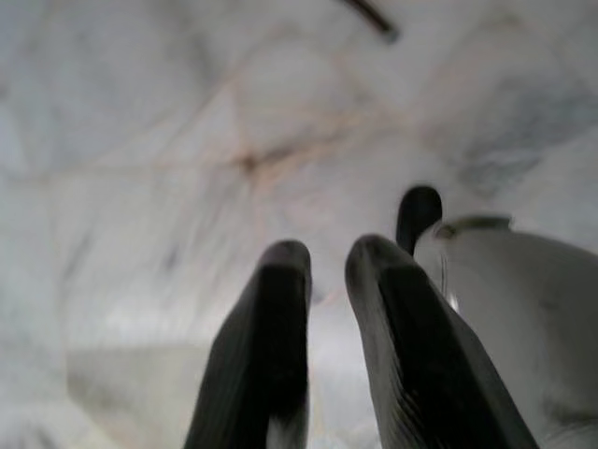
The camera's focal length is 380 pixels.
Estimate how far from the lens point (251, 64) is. 63.9 centimeters or so.
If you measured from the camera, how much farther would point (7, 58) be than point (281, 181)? Point (7, 58) is farther by 19.3 centimeters.
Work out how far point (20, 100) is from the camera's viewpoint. The depth is 81.0 centimeters.
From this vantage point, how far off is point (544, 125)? Maybe 61.0 centimeters.
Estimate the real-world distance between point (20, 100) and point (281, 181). 62.9 centimeters
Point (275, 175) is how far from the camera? It's about 63.8 centimeters away.
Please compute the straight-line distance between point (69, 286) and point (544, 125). Straight line: 86.1 centimeters.
